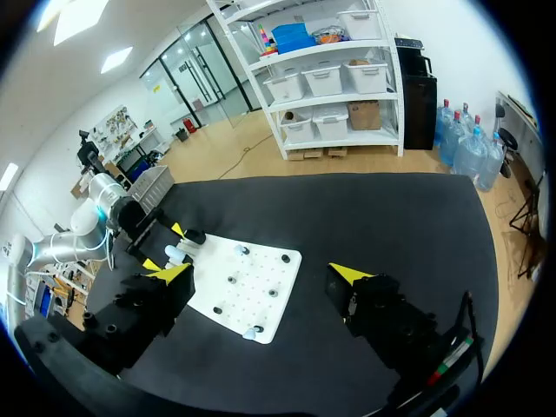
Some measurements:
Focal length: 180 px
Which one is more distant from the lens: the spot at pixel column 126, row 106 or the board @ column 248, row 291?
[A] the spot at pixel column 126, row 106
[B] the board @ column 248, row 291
[A]
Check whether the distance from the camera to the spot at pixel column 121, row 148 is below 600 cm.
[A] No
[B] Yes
[B]
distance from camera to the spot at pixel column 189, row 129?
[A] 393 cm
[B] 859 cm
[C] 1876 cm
[A]
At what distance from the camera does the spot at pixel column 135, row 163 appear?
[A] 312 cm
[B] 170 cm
[A]
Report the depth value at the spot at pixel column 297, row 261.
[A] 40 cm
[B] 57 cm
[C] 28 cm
[C]
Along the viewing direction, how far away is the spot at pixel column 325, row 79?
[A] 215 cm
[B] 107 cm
[B]
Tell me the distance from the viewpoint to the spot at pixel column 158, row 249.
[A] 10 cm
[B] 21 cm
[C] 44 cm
[C]
